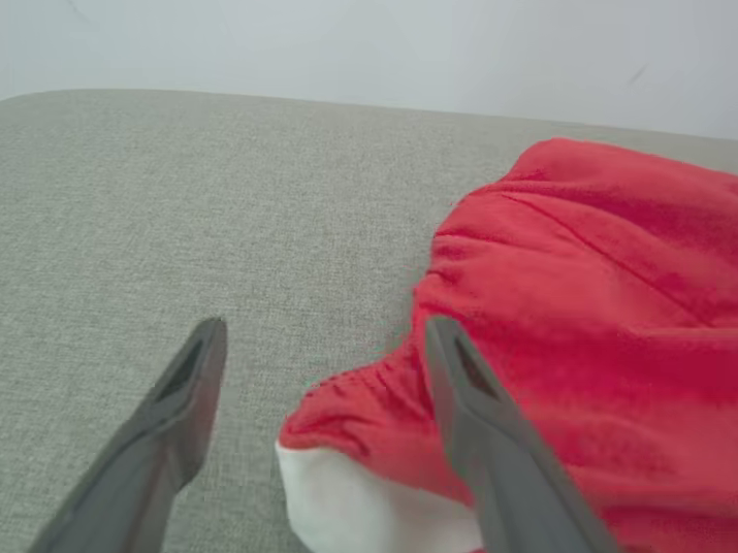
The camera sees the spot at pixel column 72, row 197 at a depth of 244 mm.
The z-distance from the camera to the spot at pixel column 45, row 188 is 251 mm.
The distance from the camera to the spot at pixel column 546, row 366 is 148 mm.
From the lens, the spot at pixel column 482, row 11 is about 517 mm away.
